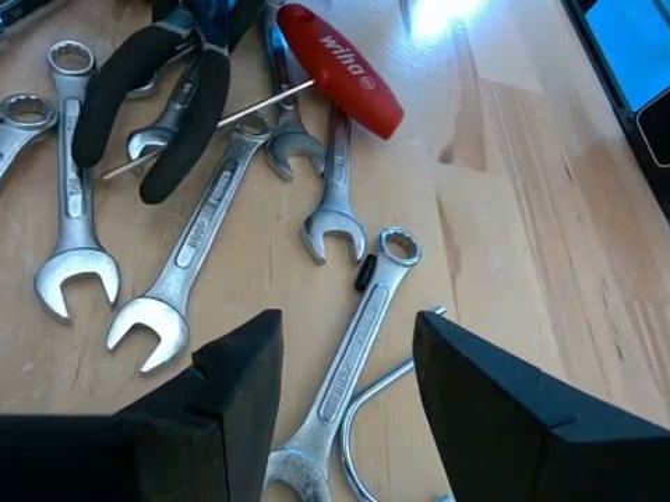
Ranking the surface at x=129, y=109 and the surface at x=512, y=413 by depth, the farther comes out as the surface at x=129, y=109.
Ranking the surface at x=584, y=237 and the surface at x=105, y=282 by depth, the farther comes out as the surface at x=584, y=237.
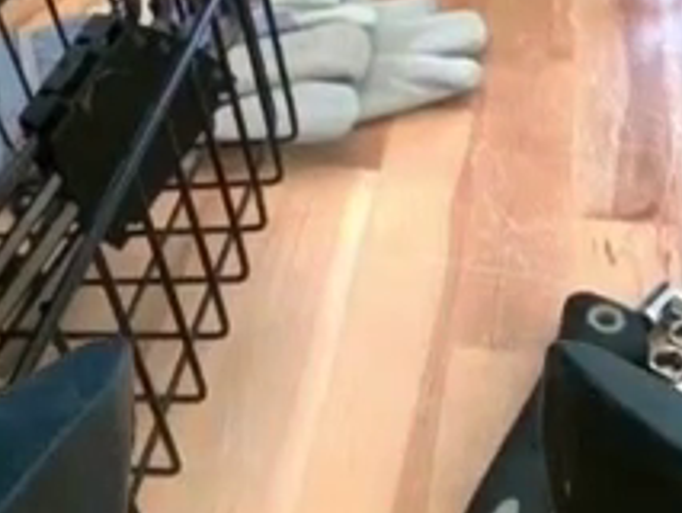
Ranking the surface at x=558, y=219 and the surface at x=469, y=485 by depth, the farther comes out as the surface at x=558, y=219.
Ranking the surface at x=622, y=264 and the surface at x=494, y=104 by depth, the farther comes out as the surface at x=494, y=104.
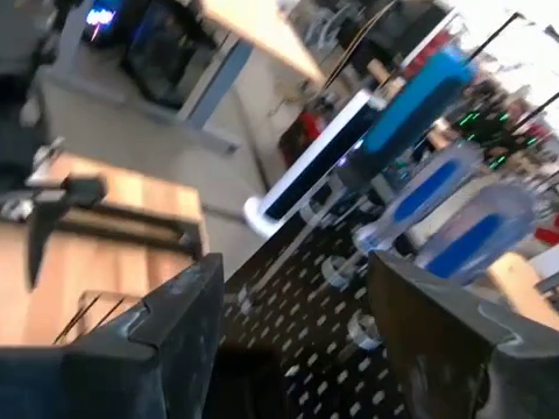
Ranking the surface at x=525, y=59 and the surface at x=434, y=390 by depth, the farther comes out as the surface at x=525, y=59.
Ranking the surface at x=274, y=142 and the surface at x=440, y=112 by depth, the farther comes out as the surface at x=274, y=142.
